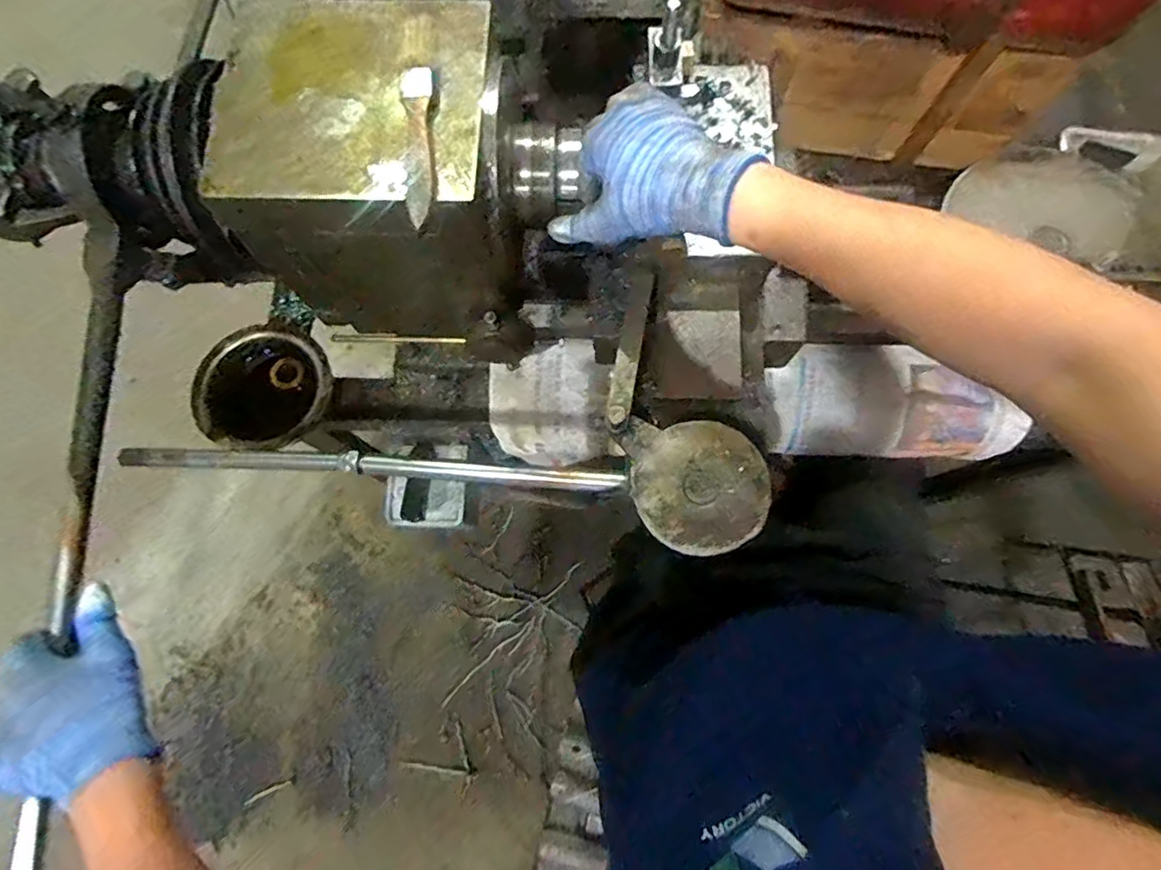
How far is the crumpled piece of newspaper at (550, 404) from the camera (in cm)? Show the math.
Edge pixels: (560, 341), (560, 467)
Real size across the line of sight ≈ 13.8 cm
Size in pixels = 467 - 341 = 126 px
Focal length ≈ 600 px
Depth = focal length × real size / size in pixels = 600 × 13.8 / 126 = 65.7 cm
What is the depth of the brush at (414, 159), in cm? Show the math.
Edge pixels: (417, 67), (416, 230)
Real size across the line of sight ≈ 9.9 cm
Size in pixels = √((417 - 416)² + (230 - 67)²) = 163 px
Depth = focal length × real size / size in pixels = 600 × 9.9 / 163 = 36.4 cm
